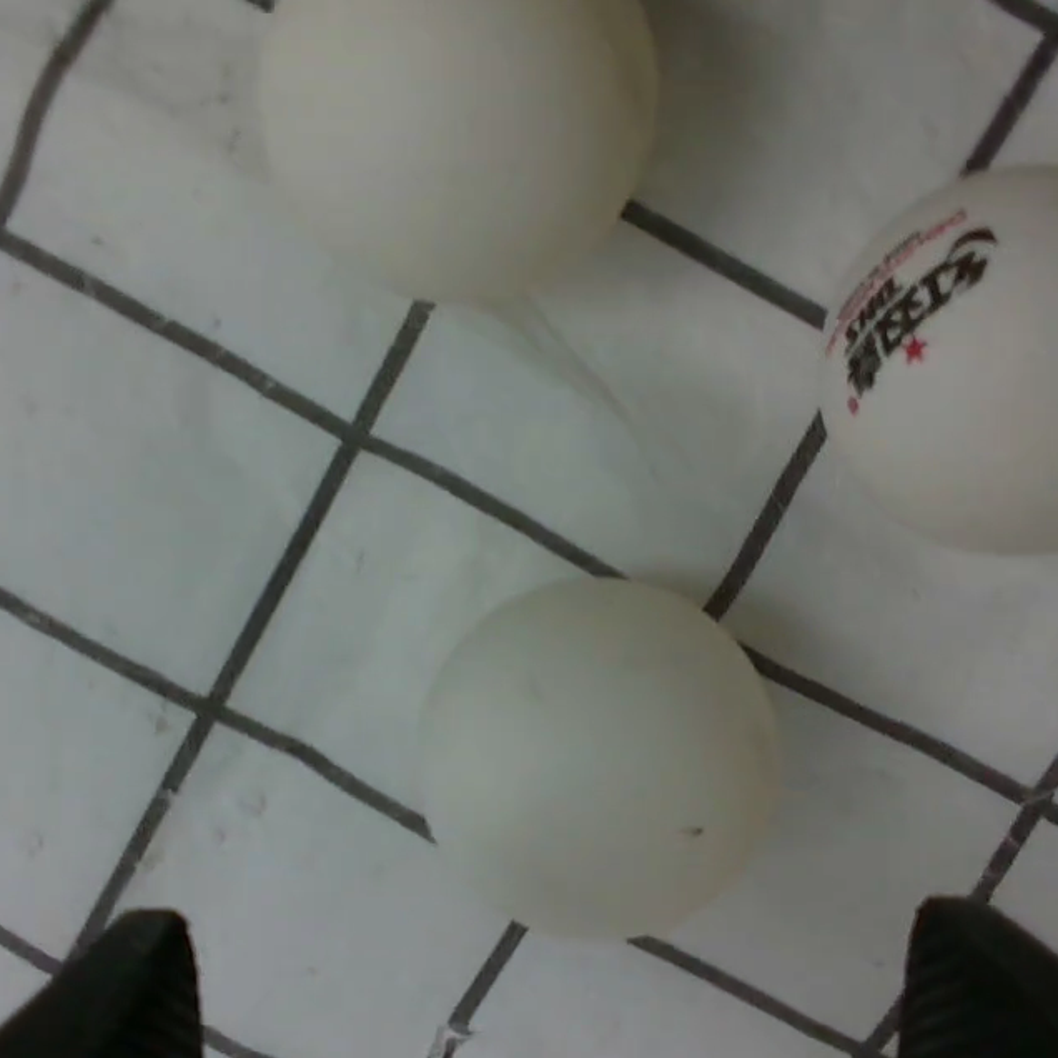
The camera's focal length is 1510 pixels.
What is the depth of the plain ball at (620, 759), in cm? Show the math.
True span ≈ 3.9 cm
Edges: (421, 759), (779, 759)
Apparent span = 779 − 421 = 358 px
Distance from the camera = focal length × true span ÷ apparent span = 1510 × 3.9 ÷ 358 = 16.4 cm
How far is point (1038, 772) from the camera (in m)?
0.186
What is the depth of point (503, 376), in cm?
17.8
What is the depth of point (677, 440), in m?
0.179
